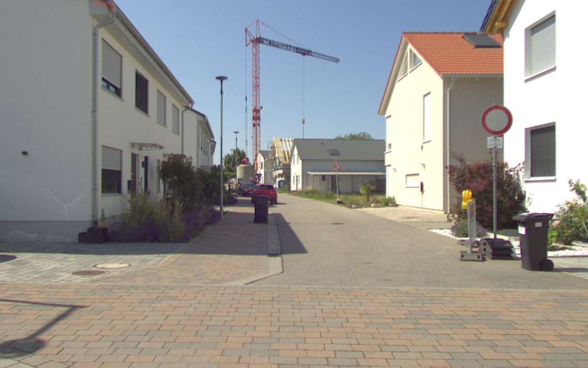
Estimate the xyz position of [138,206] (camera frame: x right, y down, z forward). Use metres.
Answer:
(-4.69, 0.66, 13.97)

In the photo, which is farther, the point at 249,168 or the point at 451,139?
the point at 249,168

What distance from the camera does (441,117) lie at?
2115 centimetres

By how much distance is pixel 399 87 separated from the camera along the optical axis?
27.4 metres

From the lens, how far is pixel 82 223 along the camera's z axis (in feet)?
37.5

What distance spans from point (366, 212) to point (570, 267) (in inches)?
642

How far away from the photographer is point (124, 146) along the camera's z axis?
14.6 m

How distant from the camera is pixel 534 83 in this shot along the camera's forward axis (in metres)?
14.1

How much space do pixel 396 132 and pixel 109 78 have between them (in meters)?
18.4

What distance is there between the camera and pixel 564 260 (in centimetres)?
940

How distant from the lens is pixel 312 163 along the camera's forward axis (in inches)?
2606

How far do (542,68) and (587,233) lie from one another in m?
5.04

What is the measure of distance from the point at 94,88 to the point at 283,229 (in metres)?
7.83

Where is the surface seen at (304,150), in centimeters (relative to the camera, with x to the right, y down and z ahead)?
(133, -472, 6807)

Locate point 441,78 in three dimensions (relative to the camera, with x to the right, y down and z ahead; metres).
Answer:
(6.24, -4.39, 21.10)

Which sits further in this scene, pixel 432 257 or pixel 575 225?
pixel 575 225

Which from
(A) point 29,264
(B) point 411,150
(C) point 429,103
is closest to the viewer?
(A) point 29,264

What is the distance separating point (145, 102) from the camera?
1773 centimetres

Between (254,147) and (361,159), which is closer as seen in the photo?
(361,159)

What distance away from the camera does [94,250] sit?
10.3 meters

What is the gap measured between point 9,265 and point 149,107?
10653 mm

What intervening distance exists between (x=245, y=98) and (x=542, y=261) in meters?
71.0

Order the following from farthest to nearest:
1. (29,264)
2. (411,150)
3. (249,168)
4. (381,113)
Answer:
(249,168) → (381,113) → (411,150) → (29,264)
